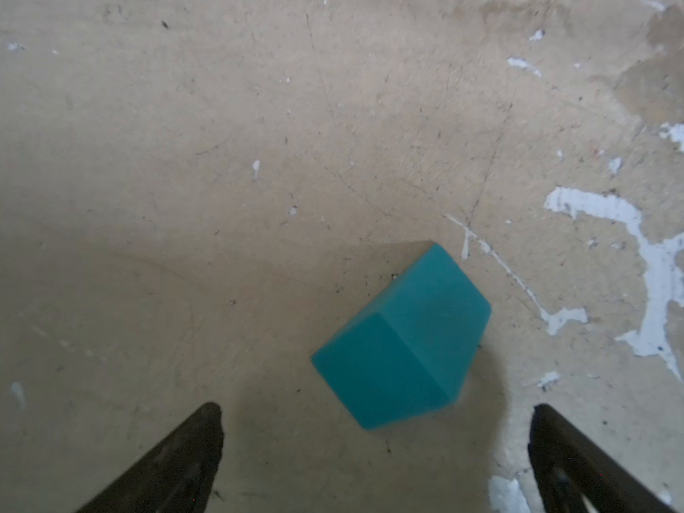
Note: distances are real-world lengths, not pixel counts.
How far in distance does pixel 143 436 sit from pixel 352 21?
0.154 metres

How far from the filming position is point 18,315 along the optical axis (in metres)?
0.118

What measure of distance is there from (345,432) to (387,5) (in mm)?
145

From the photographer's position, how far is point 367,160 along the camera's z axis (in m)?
0.112

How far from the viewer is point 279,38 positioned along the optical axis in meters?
0.118

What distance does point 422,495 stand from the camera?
10.5 centimetres

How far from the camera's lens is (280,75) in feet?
0.383

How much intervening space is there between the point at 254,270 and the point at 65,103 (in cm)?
8.8

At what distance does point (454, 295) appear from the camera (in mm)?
97

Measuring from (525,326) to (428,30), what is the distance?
0.108 meters

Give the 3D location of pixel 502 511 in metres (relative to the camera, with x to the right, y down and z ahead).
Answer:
(0.054, 0.079, 0.102)

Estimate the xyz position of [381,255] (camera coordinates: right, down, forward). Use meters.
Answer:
(0.014, -0.001, 0.110)

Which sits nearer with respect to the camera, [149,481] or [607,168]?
[149,481]

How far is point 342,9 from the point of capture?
0.382ft

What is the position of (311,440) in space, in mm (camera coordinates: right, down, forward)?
(-10, 57, 109)

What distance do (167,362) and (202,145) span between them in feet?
0.232

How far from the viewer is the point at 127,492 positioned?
69 millimetres

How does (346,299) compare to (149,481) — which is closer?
(149,481)

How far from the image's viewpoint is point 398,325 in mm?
81

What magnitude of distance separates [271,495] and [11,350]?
97 mm
